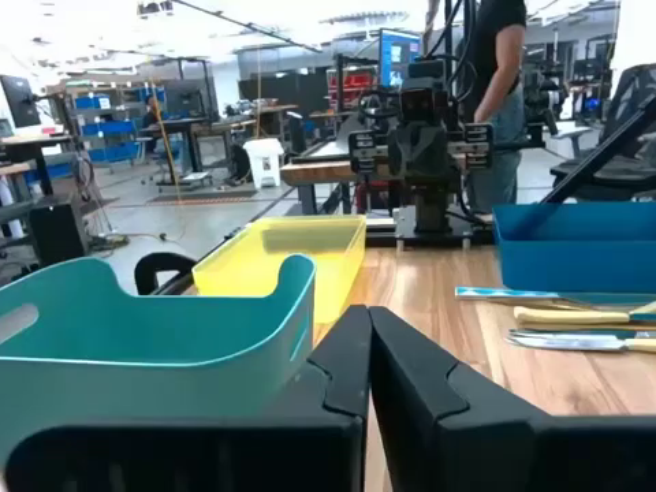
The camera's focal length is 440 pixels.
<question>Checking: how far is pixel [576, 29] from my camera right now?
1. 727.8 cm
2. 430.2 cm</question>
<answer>2</answer>
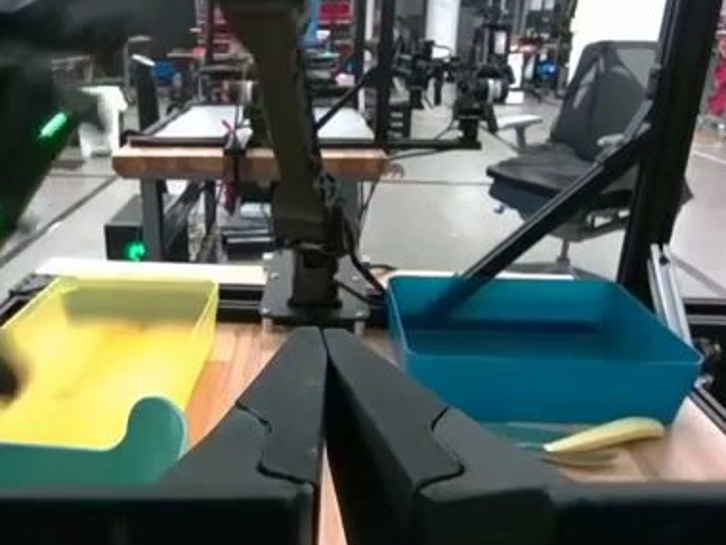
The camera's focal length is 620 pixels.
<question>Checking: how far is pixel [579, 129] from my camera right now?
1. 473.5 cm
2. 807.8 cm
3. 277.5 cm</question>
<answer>3</answer>
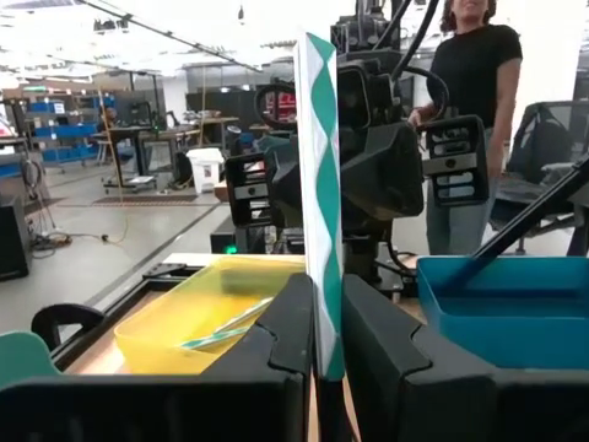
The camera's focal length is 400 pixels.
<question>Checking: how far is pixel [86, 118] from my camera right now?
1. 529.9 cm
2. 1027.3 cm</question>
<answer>1</answer>
